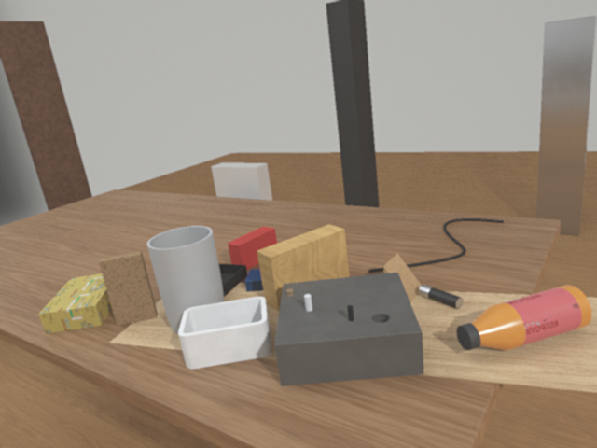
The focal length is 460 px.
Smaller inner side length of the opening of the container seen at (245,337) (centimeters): 7 cm
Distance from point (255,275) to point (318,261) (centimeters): 13 cm
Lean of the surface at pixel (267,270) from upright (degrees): 0°
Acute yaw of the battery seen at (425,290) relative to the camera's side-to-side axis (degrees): 52°
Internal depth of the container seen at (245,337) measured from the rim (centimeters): 4 cm
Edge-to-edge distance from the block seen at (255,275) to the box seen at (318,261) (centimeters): 4 cm
